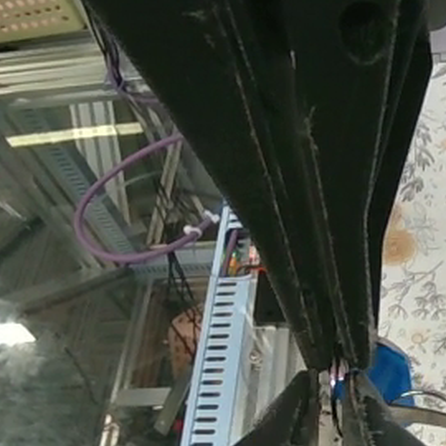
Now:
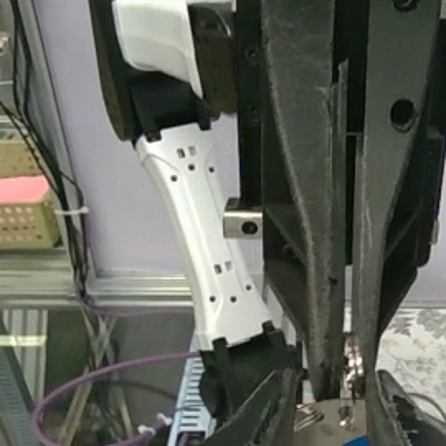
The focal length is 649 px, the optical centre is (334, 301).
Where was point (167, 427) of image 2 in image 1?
[215, 224]
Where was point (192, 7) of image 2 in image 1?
out of view
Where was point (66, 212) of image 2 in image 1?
out of view
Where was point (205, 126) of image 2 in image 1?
out of view
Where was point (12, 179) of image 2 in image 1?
out of view
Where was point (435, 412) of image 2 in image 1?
out of view
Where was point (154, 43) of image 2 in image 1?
out of view
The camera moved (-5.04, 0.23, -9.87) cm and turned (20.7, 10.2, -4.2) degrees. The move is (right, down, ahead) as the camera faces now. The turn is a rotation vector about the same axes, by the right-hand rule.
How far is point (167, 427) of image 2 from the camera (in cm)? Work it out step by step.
Same point in image 1: (215, 224)
Lens distortion: small
Corrected for the turn = (215, 224) rotated by (-20.7, -10.2, 4.2) degrees = (83, 451)
Parallax in x = 83 - 167 = -84 px
Pixels from centre = 83 - 334 = -251 px
Depth = (focal length × move right - pixels from centre × move ahead) / parallax = (649 × (-5.04) - (-251) × (-9.87)) / (-84) = (-3270.96 - 2477.37) / (-84) = -5748.33 / (-84) = 68.4 cm
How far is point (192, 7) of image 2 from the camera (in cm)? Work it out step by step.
Same point in image 1: out of view, so can't triangulate
Depth by eye ≈ 34.9 cm
